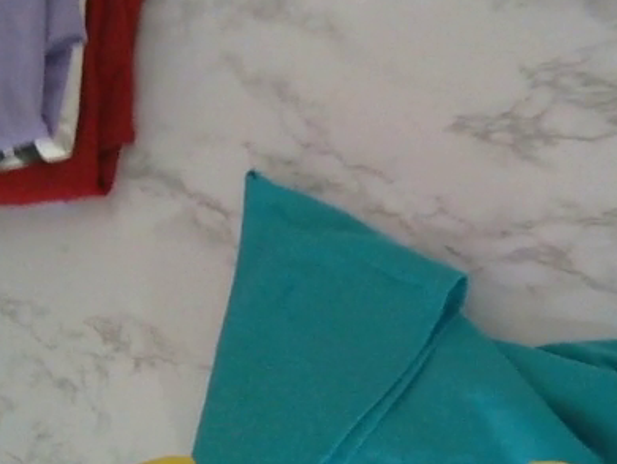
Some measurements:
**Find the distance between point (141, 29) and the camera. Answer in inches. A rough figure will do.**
It's roughly 21 in from the lens.

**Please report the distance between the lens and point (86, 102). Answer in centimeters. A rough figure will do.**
About 49 cm from the camera.

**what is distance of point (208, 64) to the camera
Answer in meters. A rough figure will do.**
It's 0.49 m away.

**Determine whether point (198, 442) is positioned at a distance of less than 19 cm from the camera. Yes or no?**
no

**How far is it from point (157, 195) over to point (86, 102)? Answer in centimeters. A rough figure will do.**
It's about 9 cm.

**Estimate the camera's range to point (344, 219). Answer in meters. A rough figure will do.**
It's 0.38 m away.

